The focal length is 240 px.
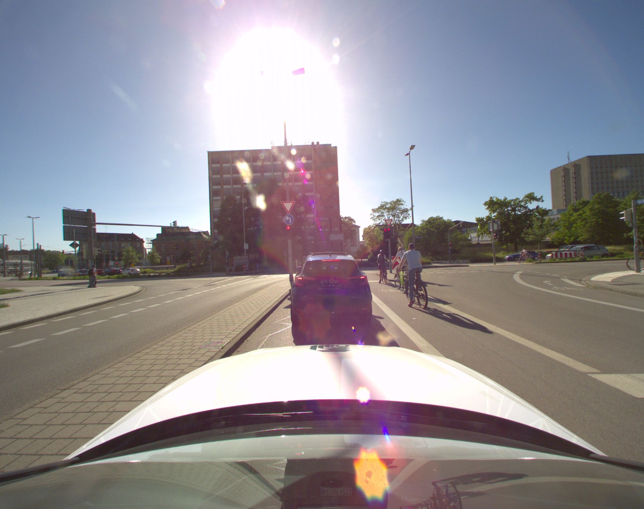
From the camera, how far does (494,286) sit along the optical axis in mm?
10234

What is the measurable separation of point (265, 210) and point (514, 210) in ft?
162

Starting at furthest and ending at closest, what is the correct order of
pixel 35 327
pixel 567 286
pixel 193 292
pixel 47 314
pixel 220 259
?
pixel 220 259
pixel 193 292
pixel 567 286
pixel 47 314
pixel 35 327

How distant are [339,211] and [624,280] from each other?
237ft

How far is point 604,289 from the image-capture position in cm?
889

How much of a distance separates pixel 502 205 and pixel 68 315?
5690 centimetres

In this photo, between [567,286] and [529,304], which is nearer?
[529,304]

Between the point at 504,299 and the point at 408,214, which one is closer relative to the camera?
the point at 504,299

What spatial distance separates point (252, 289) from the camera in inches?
442

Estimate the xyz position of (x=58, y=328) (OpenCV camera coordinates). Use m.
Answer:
(-6.75, 1.88, 6.07)

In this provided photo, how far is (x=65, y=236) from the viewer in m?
18.2

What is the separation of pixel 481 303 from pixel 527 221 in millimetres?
45444

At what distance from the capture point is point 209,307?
753cm

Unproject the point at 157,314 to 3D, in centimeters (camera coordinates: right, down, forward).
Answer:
(-486, 174, 694)

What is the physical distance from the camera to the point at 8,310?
31.0 feet

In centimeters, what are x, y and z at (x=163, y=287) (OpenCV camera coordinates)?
(-1073, 224, 1585)

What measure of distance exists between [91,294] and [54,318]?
8.07 meters

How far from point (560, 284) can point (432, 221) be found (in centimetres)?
3854

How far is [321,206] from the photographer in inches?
3145

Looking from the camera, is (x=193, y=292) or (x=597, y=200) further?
(x=597, y=200)

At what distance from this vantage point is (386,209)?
72334 mm

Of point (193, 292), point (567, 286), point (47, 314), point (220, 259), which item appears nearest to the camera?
point (47, 314)

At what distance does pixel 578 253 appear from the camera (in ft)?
75.2
